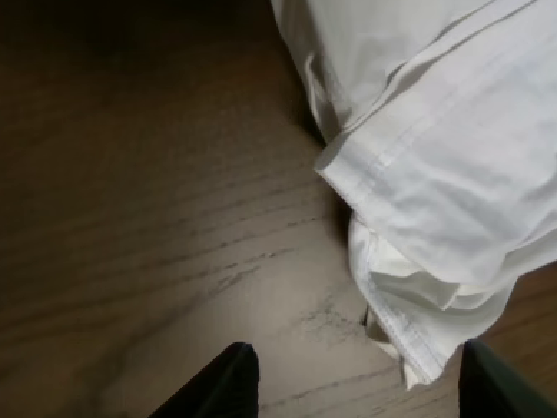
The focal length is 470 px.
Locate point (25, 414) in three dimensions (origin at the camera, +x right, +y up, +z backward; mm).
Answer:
(-104, -86, -212)

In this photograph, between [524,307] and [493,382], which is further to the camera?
[524,307]

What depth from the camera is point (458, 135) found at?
177mm

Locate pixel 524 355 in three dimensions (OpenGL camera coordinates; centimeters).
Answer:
(13.8, -8.3, -24.5)

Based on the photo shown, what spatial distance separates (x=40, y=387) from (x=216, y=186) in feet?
0.365

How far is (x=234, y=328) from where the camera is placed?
8.48 inches

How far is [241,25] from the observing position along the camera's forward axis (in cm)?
18.2

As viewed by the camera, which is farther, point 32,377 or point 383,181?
point 32,377

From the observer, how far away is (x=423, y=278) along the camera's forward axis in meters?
0.205

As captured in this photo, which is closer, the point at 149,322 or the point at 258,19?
the point at 258,19

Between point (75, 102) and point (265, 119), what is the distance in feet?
0.229

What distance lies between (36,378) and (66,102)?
114 mm

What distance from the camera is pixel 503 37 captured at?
0.548 feet

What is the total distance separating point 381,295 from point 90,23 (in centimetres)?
15.2

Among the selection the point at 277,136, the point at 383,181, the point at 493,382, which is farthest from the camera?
the point at 277,136

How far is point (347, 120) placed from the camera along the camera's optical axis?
16.7 cm

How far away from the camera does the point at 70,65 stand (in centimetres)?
17.9

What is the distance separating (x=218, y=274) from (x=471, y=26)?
0.144m

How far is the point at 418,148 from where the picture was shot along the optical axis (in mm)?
174

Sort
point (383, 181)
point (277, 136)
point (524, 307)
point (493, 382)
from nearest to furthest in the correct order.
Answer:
1. point (493, 382)
2. point (383, 181)
3. point (277, 136)
4. point (524, 307)

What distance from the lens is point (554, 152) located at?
191mm

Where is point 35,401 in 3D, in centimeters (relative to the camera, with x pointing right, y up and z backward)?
(-10.0, -8.0, -21.2)

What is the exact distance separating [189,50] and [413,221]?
0.356 ft
